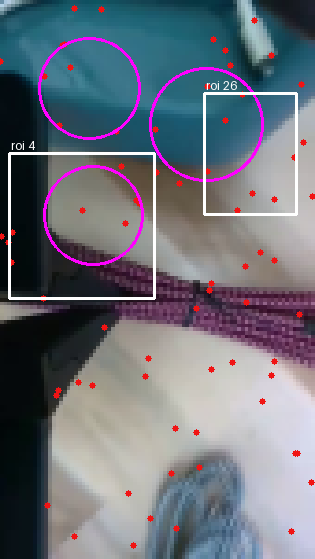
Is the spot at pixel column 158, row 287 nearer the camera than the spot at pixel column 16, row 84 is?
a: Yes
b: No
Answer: b: No
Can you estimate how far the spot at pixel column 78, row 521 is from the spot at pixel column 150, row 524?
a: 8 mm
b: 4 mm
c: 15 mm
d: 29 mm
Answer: d: 29 mm
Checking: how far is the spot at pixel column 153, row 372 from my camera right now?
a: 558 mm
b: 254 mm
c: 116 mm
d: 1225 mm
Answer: c: 116 mm
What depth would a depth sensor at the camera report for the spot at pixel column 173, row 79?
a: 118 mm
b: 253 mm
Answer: a: 118 mm
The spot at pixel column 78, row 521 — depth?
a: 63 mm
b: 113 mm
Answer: b: 113 mm
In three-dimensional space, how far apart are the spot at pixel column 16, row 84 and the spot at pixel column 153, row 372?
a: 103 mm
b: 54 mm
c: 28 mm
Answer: a: 103 mm
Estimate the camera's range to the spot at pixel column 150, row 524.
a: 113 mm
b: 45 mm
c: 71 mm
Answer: a: 113 mm
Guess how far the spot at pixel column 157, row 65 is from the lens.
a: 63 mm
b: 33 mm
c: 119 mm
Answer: c: 119 mm
